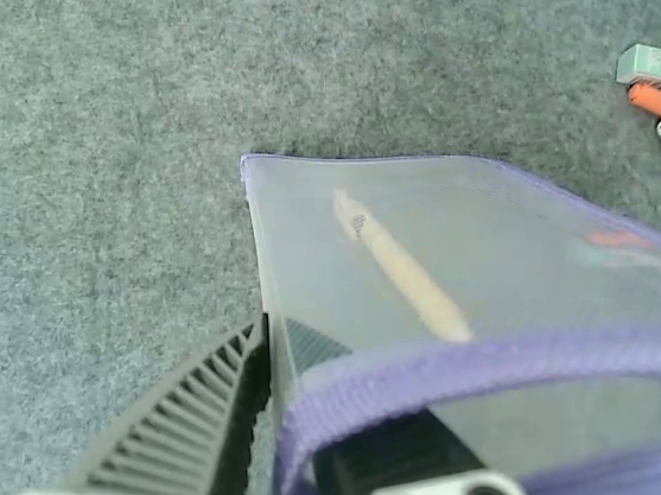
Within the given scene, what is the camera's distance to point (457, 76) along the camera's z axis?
0.296m

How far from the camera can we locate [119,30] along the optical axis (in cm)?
28.2

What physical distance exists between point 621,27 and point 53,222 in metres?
0.326

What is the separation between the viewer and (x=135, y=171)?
0.276m

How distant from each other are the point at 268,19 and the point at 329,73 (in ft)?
0.143

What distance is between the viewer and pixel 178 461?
0.086 m

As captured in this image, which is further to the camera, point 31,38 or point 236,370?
point 31,38

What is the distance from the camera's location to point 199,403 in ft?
0.327

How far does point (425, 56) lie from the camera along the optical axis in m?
0.296

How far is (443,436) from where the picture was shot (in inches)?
3.61

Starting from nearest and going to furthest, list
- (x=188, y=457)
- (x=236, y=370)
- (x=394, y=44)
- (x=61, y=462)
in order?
(x=188, y=457), (x=236, y=370), (x=61, y=462), (x=394, y=44)

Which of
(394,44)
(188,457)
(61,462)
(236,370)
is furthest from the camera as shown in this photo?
(394,44)

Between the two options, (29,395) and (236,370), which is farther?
(29,395)

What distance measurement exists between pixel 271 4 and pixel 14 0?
0.135 meters

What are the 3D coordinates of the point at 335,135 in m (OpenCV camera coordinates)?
(0.003, -0.060, 0.288)

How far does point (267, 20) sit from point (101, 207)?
13.3 cm

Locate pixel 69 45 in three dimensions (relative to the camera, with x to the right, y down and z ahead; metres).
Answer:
(-0.137, -0.106, 0.279)

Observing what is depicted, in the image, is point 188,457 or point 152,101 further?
point 152,101

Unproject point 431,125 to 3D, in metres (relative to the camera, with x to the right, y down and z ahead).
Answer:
(0.055, -0.066, 0.293)

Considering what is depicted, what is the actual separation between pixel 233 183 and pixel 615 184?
0.682 ft

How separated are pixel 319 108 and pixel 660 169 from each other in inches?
7.52

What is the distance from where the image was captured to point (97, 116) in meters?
0.277

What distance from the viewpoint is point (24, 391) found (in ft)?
0.863
